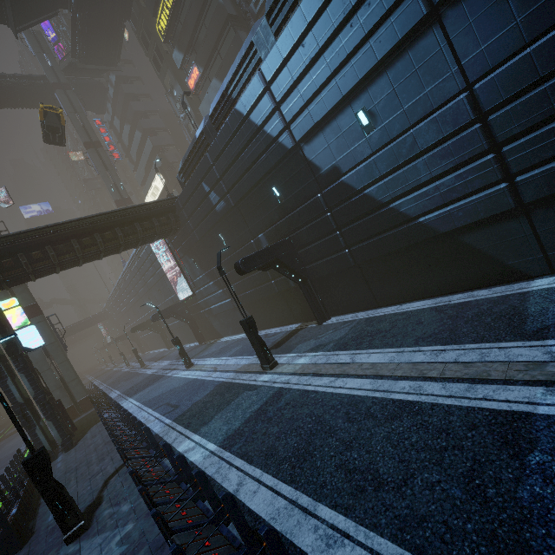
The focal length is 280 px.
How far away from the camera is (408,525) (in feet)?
12.7

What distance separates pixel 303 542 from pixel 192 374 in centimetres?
1543

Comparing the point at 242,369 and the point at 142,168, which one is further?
the point at 142,168

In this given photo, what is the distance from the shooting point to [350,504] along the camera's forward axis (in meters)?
4.58

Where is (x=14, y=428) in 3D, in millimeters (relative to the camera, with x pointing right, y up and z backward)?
(-46177, -26550, -48688)

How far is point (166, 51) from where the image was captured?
33.5m

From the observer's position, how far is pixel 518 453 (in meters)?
4.07

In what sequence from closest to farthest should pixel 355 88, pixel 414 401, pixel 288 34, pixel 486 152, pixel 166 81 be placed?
1. pixel 414 401
2. pixel 486 152
3. pixel 355 88
4. pixel 288 34
5. pixel 166 81

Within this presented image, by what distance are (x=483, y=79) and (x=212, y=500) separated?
40.4 feet

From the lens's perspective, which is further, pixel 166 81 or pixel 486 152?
pixel 166 81

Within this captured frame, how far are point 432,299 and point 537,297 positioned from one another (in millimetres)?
3462

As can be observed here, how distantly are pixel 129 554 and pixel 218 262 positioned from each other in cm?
904

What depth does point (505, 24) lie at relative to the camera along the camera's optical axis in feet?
23.0

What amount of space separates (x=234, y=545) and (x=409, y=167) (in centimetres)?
1098

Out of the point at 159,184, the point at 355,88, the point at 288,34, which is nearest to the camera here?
the point at 355,88

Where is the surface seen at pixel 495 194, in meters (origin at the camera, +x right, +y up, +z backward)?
(6.49, 2.46, -8.26)

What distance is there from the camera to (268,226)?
16.1 meters

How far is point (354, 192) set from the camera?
37.2ft

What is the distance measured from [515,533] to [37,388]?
2029cm

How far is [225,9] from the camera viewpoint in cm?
2306

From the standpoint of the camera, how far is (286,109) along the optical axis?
39.1 feet

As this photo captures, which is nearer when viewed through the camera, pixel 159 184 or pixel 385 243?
pixel 385 243

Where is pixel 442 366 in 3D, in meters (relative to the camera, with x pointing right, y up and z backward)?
(4.00, -2.15, -6.71)
